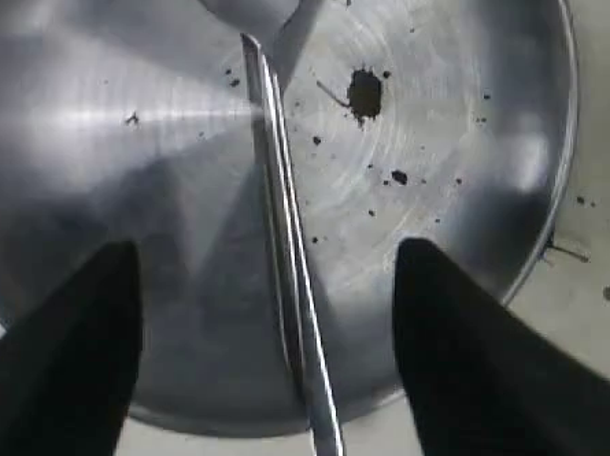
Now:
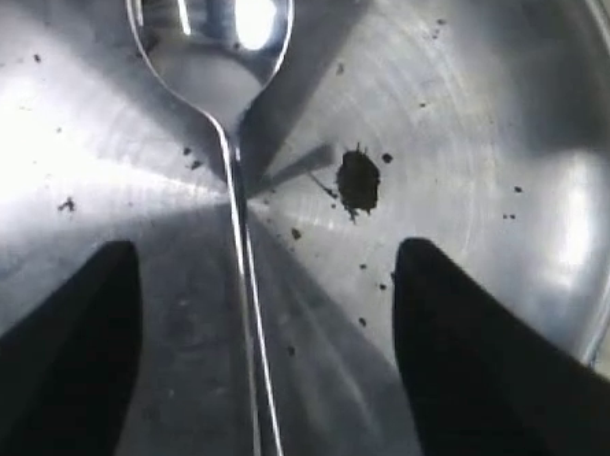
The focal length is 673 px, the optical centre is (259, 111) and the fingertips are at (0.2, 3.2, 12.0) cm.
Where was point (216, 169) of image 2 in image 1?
[252, 85]
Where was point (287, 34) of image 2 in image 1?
out of view
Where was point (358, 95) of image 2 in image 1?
[363, 22]
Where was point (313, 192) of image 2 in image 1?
[329, 104]
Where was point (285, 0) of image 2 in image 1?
out of view
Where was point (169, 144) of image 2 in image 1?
[214, 64]
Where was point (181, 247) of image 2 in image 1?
[225, 154]
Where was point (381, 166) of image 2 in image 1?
[382, 81]
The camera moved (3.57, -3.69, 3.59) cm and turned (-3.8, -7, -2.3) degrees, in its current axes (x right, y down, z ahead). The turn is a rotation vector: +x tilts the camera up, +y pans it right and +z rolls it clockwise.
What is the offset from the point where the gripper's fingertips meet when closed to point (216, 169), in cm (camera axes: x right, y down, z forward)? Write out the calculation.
Match in image 1: (252, 85)
Lens distortion: small
With the camera's turn undone = (252, 85) rotated by (3.8, 7, 2.3) degrees = (337, 41)
Parallax in y = 41 - 169 = -128 px
Pixels from centre = 41 - 111 = -70 px
Depth = (focal length * move down - pixels from centre * move ahead) / parallax = (673 * (-3.69) - (-70) * 3.59) / (-128) = (-2483.37 - (-251.3)) / (-128) = -2232.07 / (-128) = 17.4 cm
Right of the camera = (x - centre x) * depth / focal length = (216 - 259) * 17.4 / 673 = -1.1 cm
Down from the camera = (y - centre y) * depth / focal length = (169 - 111) * 17.4 / 673 = 1.5 cm
Offset = (right, down, depth) - fingertips = (-1.1, 1.5, 17.4) - (0.2, 3.2, 12.0) = (-1.3, -1.7, 5.4) cm
If I closed now, would that point be between the fingertips? no
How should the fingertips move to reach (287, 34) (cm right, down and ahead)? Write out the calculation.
Match in image 1: out of view, so can't triangulate
Depth: about 16.7 cm
Right of the camera = (x - centre x) * depth / focal length = (287 - 259) * 16.7 / 673 = 0.7 cm
Down from the camera = (y - centre y) * depth / focal length = (34 - 111) * 16.7 / 673 = -1.9 cm
Offset = (right, down, depth) - fingertips = (0.7, -1.9, 16.7) - (0.2, 3.2, 12.0) = (0.5, -5.1, 4.7) cm
If I closed now, would that point be between the fingertips? no
